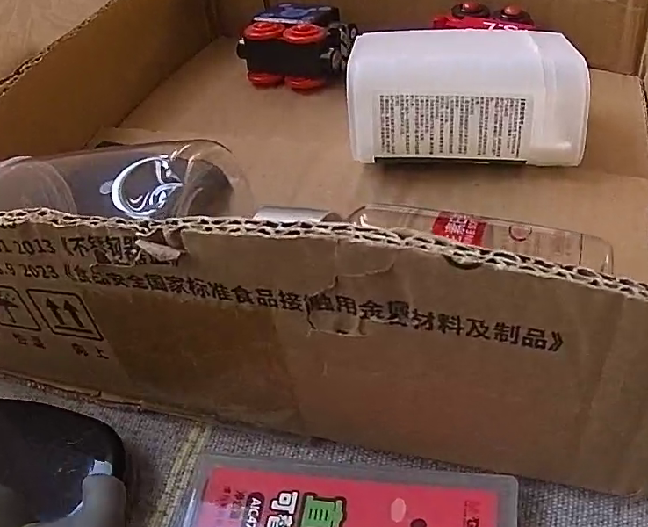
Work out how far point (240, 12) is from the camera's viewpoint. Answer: 363 mm
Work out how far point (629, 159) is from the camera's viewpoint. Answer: 244 mm
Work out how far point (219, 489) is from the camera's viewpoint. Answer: 166 mm
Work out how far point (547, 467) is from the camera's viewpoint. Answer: 153 mm
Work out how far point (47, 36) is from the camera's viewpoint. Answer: 494 mm
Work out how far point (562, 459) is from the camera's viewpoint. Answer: 148 mm
